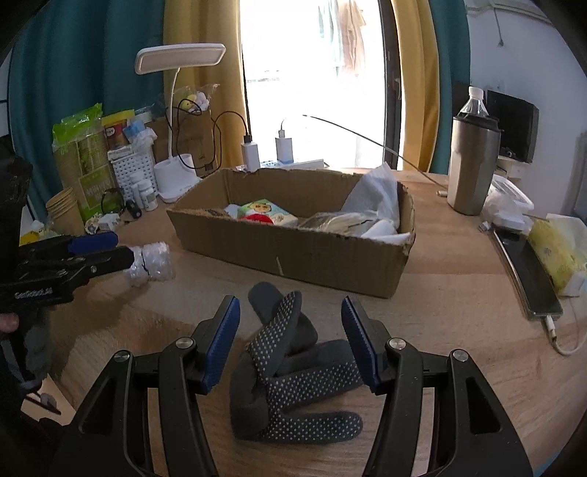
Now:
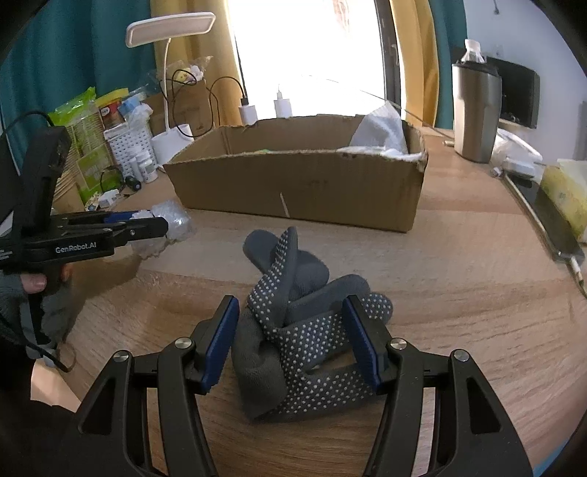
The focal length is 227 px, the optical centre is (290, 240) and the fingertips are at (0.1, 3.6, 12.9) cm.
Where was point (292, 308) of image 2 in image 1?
[284, 364]
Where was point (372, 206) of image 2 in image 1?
[359, 277]
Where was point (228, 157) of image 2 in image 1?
[230, 220]
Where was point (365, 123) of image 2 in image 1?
[362, 183]
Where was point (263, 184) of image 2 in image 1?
[261, 247]
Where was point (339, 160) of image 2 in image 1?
[332, 240]
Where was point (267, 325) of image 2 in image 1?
[262, 373]
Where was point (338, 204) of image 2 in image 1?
[328, 272]
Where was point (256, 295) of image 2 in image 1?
[258, 346]
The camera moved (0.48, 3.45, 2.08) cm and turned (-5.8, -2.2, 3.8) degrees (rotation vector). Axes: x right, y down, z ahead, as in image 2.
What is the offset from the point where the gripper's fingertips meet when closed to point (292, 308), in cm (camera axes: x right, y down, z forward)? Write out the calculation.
Match in image 1: (284, 364)
Lens distortion: too large to triangulate
Depth by eye ≈ 12.4 cm
Right of the camera = (x − centre x) × depth ÷ focal length = (292 − 290) × 12.4 ÷ 227 = 0.1 cm
Down from the camera = (y − centre y) × depth ÷ focal length = (308 − 240) × 12.4 ÷ 227 = 3.7 cm
From the fingertips = (right, down, depth) − fingertips = (0.1, 3.7, 12.4) − (0.1, 3.6, 12.9) = (0.0, 0.1, -0.5) cm
Between the fingers? yes
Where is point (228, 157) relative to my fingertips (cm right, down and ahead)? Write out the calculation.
Match in image 1: (230, 220)
Lens distortion: too large to triangulate
Depth by eye ≈ 17.6 cm
Right of the camera ≈ -5.1 cm
Down from the camera ≈ -6.9 cm
From the fingertips = (right, down, depth) − fingertips = (-5.1, -6.9, 17.6) − (0.1, 3.6, 12.9) = (-5.2, -10.5, 4.7) cm
Between the fingers? no
